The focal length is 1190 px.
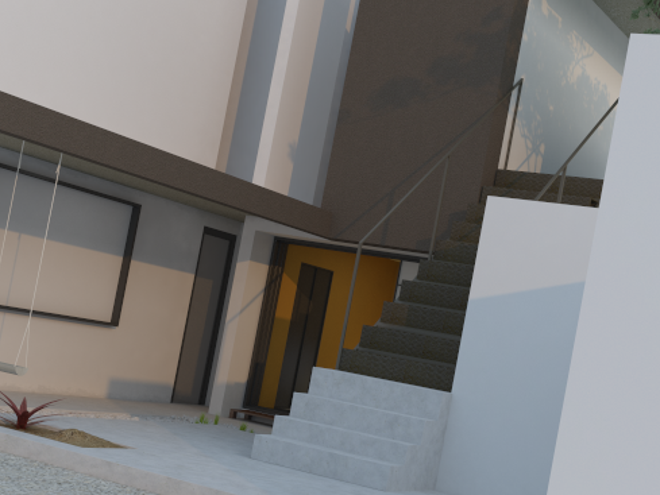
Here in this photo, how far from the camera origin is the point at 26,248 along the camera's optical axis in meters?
11.5

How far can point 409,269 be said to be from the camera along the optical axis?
1253 centimetres

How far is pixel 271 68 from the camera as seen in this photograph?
14.4 meters

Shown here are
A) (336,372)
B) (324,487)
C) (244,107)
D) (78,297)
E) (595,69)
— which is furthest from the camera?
(244,107)

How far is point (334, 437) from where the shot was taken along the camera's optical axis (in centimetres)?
866

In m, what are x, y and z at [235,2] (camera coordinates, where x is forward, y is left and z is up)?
(13.69, 1.03, 2.72)

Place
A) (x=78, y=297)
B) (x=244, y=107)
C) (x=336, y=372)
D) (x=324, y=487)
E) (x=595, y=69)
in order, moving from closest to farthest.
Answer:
(x=324, y=487), (x=336, y=372), (x=78, y=297), (x=595, y=69), (x=244, y=107)

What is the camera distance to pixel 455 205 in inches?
452

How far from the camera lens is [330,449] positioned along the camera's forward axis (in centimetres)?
855

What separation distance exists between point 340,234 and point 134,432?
3671 mm

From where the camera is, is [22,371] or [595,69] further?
[595,69]

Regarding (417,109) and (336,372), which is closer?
(336,372)

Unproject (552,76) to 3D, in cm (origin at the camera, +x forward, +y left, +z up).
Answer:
(1250, -234, 180)

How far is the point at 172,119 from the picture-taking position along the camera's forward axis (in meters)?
13.0

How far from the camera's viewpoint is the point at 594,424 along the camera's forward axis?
13.4 ft

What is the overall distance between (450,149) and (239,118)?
3.68 meters

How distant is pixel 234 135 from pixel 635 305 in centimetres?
1074

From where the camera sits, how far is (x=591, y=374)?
4.12m

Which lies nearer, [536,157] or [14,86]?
[14,86]

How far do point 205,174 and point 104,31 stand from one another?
2.43 meters

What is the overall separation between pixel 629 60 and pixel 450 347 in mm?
5323

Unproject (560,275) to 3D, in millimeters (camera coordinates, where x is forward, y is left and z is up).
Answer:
(8524, -1669, -201)

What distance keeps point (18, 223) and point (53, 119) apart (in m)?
2.65
